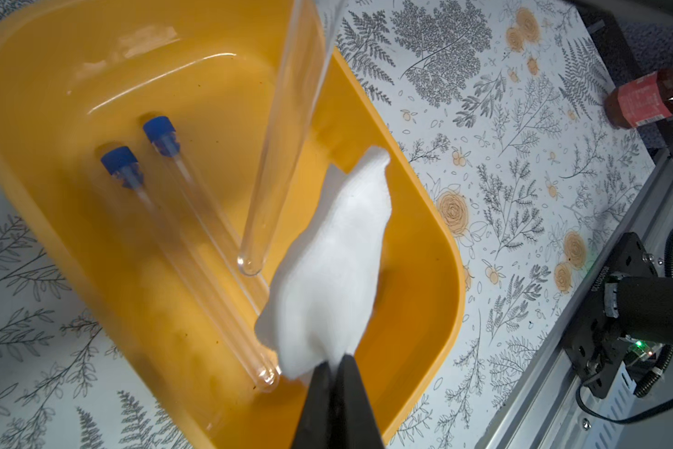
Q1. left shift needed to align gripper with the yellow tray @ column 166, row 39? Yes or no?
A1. yes

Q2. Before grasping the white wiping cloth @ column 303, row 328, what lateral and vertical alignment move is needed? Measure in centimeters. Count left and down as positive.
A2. [0.8, -1.5]

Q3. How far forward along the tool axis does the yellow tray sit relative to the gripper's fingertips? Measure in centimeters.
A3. 13.6

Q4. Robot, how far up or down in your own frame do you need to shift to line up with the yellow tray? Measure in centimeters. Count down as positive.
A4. -8.2

